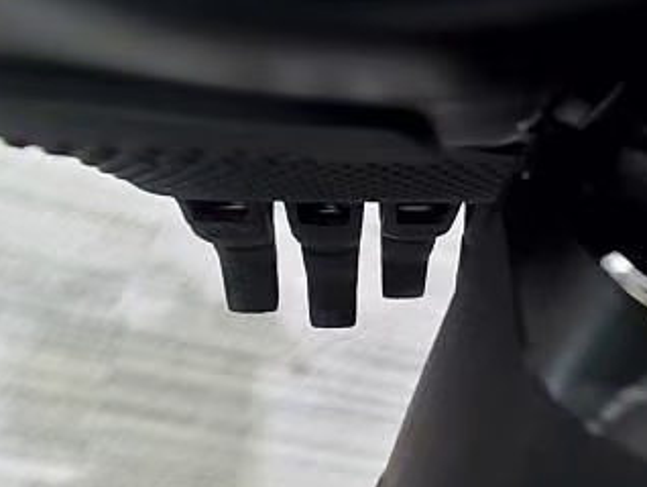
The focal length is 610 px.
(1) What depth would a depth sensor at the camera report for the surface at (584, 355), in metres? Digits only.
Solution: 0.049
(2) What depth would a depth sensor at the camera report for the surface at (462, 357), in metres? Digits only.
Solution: 0.061
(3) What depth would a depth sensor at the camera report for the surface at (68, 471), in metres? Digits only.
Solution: 0.554
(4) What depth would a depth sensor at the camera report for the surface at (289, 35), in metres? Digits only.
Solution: 0.055
